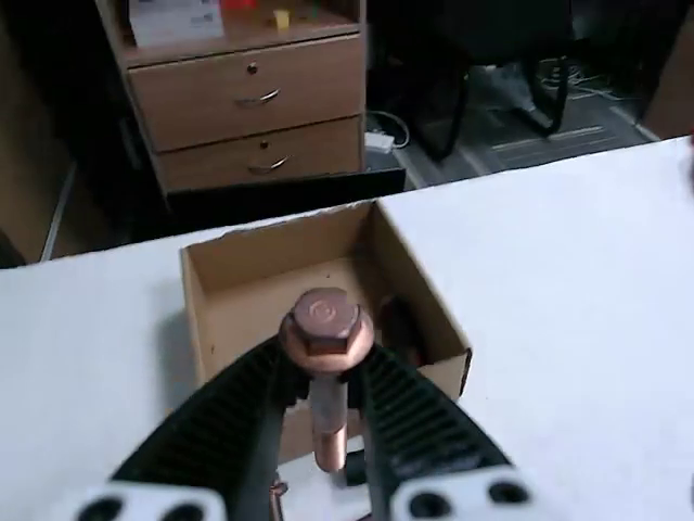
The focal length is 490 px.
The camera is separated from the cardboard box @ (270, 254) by 378mm.
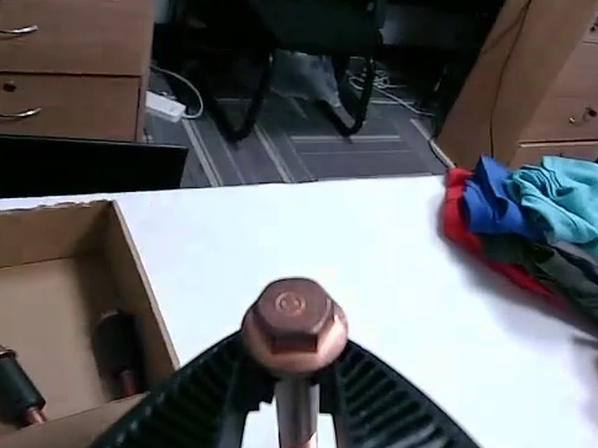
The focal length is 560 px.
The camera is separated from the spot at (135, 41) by 1121mm.
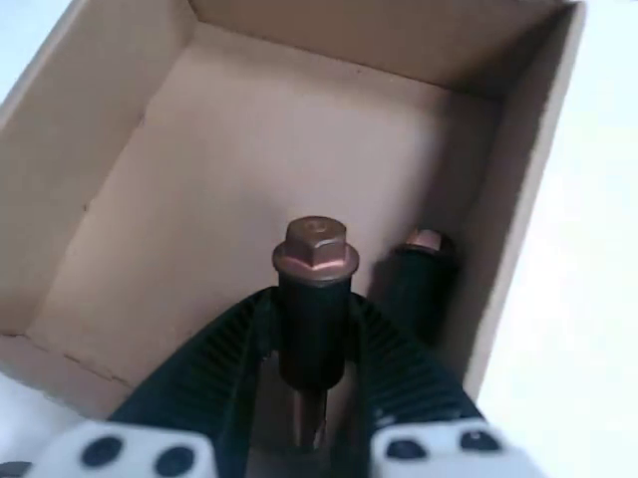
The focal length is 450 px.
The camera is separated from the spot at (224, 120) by 207mm.
